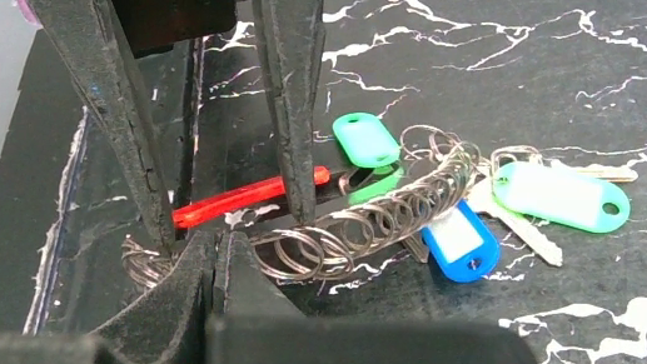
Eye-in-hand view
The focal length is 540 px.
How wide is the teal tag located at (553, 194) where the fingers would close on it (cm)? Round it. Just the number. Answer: 2
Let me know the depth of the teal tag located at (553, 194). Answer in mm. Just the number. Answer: 210
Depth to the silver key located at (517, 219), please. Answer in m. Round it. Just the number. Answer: 0.22
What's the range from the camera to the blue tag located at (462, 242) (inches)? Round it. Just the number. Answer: 8
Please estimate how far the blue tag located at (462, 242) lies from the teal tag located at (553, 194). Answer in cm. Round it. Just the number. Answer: 5
